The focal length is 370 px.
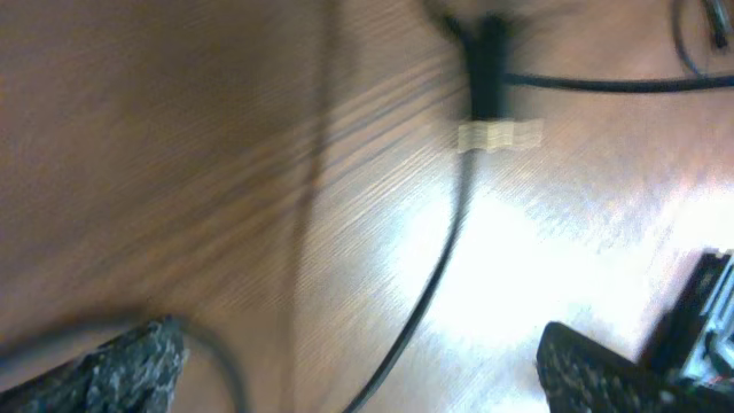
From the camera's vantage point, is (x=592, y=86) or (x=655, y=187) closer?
(x=592, y=86)

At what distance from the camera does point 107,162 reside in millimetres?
160

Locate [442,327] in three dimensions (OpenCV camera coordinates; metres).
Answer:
(0.048, 0.078, 0.241)

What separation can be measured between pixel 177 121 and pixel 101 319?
0.304ft

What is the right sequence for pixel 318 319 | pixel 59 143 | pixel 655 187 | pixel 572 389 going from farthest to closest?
pixel 655 187, pixel 318 319, pixel 59 143, pixel 572 389

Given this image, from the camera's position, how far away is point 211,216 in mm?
179

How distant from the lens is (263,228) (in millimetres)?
190

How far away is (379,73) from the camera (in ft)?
0.739

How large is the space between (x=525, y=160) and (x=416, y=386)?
18.1 centimetres

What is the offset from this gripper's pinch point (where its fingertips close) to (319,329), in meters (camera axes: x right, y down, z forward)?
(-0.025, 0.033, 0.107)

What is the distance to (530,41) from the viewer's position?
11.47 inches

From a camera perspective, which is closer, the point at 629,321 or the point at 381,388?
the point at 381,388

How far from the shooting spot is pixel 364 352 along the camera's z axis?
0.215 metres

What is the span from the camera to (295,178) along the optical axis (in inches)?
7.82

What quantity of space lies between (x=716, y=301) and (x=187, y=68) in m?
0.526

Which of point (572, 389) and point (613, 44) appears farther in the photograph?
point (613, 44)

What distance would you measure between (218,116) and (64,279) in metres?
0.095

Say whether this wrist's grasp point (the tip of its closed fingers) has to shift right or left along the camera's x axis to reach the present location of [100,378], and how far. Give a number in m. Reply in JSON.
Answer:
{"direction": "left", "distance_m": 0.046}

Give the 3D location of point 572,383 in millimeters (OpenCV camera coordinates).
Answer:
(46, 39, 82)

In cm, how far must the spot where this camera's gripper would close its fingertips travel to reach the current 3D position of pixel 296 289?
10.9

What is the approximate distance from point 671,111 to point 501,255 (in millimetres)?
295

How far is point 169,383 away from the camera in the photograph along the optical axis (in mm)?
88

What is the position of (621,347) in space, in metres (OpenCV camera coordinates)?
(0.233, 0.129, 0.339)

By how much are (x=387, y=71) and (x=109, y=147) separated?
0.152 m

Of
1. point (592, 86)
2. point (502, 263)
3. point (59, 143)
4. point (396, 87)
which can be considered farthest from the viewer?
point (592, 86)

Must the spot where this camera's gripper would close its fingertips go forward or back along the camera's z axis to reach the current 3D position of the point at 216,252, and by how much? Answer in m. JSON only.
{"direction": "forward", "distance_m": 0.084}

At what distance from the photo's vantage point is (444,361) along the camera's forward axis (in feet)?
0.792
